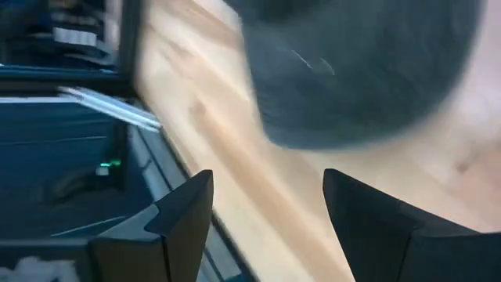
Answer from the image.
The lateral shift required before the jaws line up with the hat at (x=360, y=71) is 2.2 inches to the right.
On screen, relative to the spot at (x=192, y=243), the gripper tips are higher.
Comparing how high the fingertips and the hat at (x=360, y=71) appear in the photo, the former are lower.
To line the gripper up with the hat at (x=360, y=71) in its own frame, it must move 1.7 inches up.
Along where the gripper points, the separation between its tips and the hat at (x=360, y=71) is 2.3 inches.
